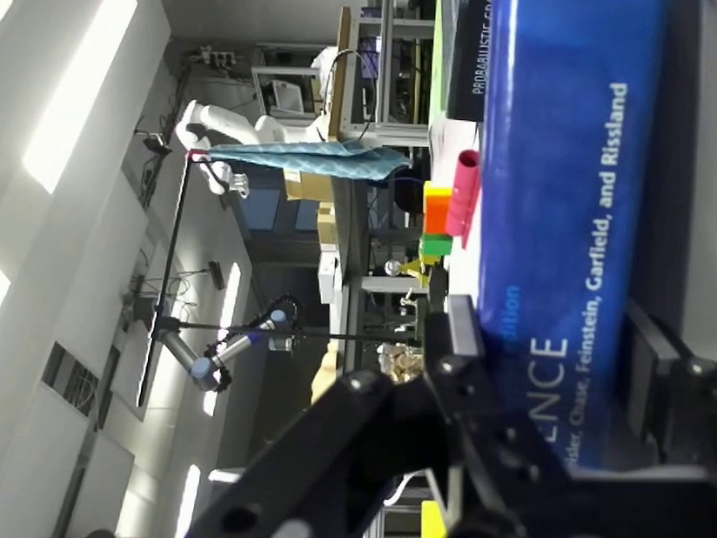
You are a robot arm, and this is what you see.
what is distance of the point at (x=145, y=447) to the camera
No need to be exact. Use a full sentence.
Looking through the camera, the point at (x=145, y=447) is about 14 feet away.
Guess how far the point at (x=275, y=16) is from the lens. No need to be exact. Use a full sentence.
The depth of the point at (x=275, y=16) is 16 feet.
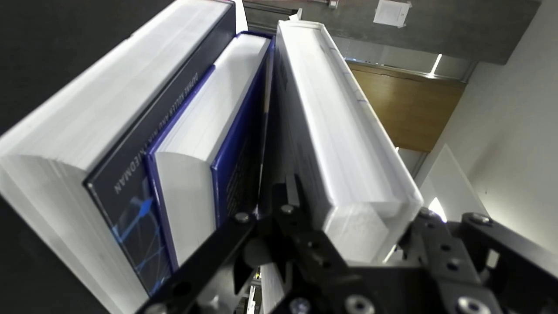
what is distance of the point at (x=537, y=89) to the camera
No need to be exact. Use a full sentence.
Looking through the camera, the point at (x=537, y=89) is about 9 feet away.
